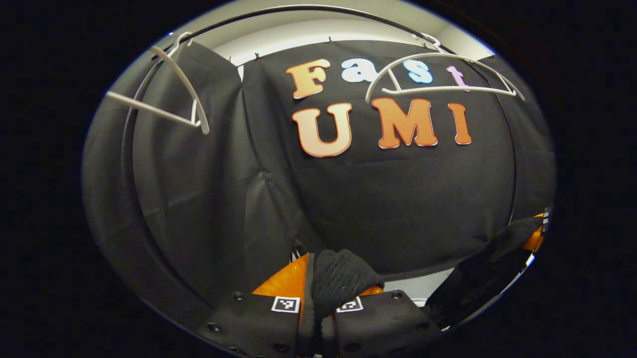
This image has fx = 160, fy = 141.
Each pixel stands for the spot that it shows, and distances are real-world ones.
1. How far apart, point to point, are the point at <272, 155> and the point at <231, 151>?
24.8 cm.
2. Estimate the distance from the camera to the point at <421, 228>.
76.0 cm.
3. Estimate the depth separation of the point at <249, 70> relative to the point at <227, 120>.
10.9 cm.
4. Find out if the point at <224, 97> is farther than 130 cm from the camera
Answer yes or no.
No.
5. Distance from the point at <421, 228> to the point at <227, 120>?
129.8 cm.
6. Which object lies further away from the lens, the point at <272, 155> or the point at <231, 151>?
The point at <272, 155>.
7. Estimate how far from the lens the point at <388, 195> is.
78.0 cm.
